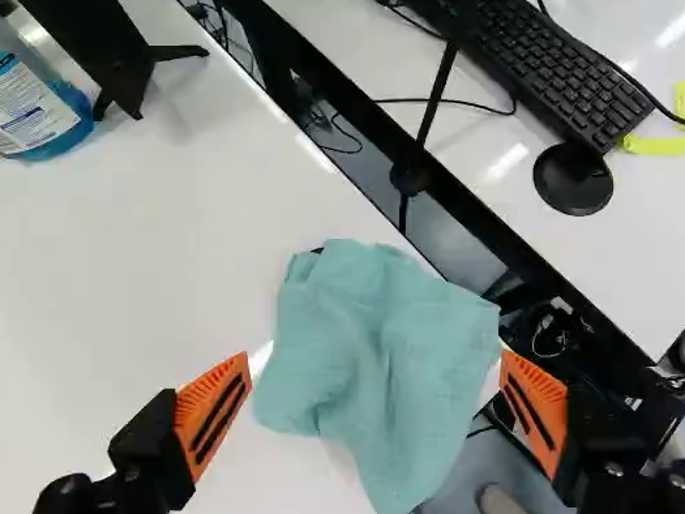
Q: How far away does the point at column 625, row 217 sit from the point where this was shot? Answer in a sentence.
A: The distance between the lens and the point at column 625, row 217 is 31.4 cm.
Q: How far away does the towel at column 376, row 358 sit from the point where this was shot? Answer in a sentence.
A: The distance between the lens and the towel at column 376, row 358 is 26.6 cm.
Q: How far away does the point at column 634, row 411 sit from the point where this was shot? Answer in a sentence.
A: The distance between the lens and the point at column 634, row 411 is 73.1 cm.
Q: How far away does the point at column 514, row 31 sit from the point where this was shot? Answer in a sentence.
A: The distance between the lens and the point at column 514, row 31 is 37.0 cm.
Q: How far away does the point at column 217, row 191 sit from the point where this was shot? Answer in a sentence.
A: The distance between the lens and the point at column 217, row 191 is 36.8 cm.
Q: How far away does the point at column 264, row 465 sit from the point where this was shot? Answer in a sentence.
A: The distance between the lens and the point at column 264, row 465 is 27.0 cm.
